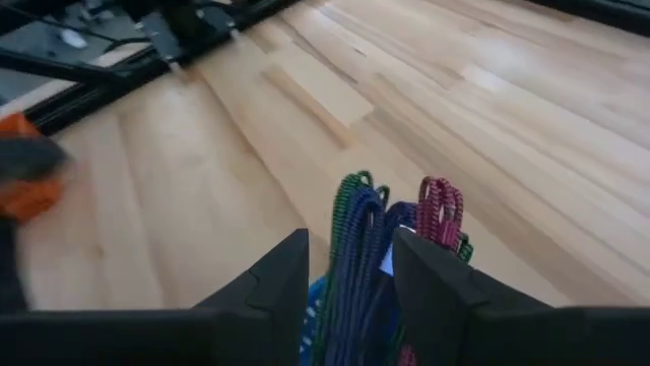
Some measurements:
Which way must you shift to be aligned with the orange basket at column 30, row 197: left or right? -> left
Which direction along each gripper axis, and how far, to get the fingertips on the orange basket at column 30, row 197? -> left by 0.338 m / down by 0.085 m / forward by 0.241 m
